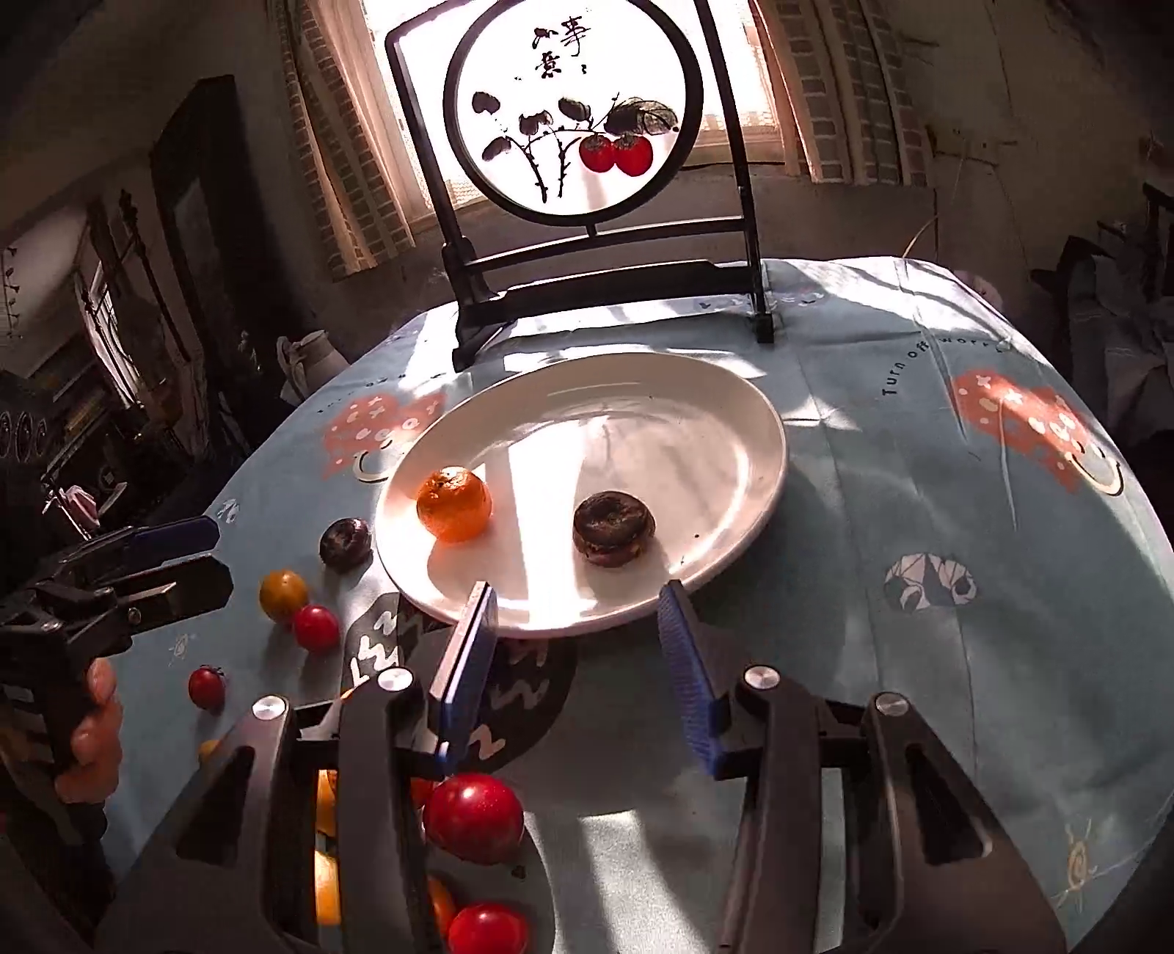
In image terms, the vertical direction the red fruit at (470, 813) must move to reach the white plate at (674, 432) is up.
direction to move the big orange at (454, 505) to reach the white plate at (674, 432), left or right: right
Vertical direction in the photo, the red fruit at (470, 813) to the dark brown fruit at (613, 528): up.
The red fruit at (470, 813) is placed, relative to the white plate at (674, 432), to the left in this shot.
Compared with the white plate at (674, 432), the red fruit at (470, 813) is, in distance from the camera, closer.
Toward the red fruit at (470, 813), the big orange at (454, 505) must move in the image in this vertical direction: down.
